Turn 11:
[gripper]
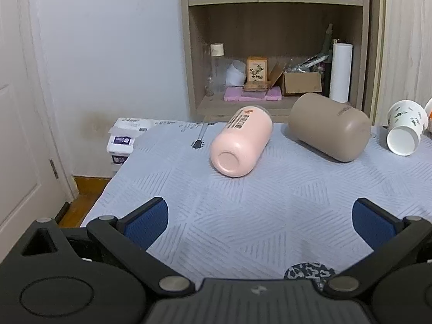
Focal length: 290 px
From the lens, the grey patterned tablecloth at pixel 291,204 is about 32 cm away.
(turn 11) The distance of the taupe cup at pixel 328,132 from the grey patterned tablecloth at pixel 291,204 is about 11 cm.
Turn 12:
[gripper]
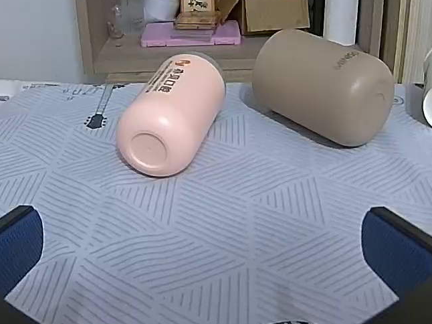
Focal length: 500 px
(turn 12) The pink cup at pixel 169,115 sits 34 cm from the camera.
